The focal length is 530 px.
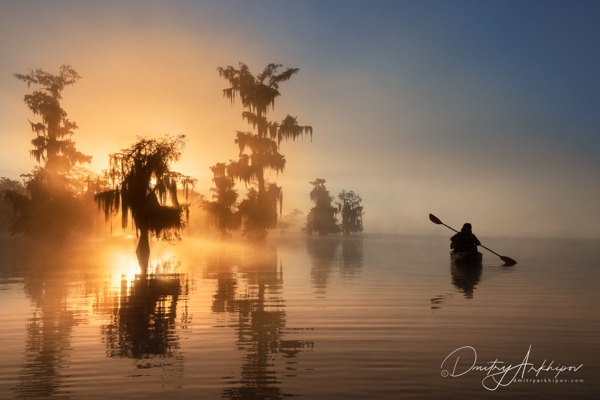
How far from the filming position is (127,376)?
21.6 feet

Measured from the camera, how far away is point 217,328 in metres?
9.80

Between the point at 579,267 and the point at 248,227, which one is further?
the point at 248,227

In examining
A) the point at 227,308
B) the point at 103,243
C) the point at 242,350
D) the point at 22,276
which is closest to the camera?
the point at 242,350

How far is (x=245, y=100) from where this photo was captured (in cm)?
5281

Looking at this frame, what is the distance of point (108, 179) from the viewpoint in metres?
26.7

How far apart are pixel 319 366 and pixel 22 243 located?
222 ft

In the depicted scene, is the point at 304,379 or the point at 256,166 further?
the point at 256,166

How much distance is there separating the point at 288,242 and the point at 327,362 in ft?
208

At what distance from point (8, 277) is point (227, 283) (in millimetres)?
9325

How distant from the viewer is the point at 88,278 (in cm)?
2012

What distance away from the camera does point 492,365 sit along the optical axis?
7117mm

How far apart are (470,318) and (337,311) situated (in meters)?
2.82

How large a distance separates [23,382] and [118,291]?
9902 mm

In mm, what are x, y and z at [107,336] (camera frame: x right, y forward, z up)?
(-3304, 9125, -2342)

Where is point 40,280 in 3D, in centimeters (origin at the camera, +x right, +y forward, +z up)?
(-940, 1925, -293)

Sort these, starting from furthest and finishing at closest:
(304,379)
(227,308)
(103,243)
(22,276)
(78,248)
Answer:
1. (103,243)
2. (78,248)
3. (22,276)
4. (227,308)
5. (304,379)

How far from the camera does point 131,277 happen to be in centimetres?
2097

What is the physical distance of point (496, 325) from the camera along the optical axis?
996cm

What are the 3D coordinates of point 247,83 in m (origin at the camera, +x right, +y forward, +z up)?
(-5.25, 52.81, 11.56)

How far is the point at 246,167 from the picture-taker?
52.1 metres

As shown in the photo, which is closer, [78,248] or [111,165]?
[111,165]

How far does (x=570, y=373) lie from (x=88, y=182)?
113ft
